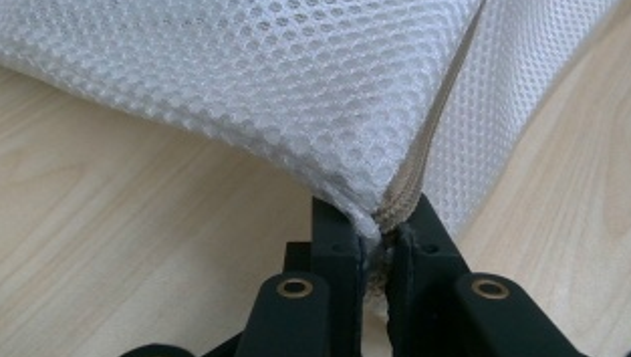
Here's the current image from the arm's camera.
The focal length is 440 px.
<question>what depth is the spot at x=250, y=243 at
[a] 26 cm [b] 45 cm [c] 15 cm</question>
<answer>[c]</answer>
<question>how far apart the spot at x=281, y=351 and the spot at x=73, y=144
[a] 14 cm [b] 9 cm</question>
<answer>[a]</answer>
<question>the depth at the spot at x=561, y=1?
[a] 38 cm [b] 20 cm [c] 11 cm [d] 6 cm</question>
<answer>[b]</answer>
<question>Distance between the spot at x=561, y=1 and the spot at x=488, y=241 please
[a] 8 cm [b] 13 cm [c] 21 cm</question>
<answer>[b]</answer>
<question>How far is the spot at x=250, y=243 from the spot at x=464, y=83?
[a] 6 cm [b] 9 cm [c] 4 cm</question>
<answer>[b]</answer>
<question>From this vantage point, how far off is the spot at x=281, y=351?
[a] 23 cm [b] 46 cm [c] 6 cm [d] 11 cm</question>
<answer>[c]</answer>
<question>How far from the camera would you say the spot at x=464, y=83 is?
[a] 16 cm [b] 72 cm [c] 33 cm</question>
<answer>[a]</answer>
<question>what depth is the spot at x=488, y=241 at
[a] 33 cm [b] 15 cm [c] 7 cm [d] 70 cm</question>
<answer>[b]</answer>
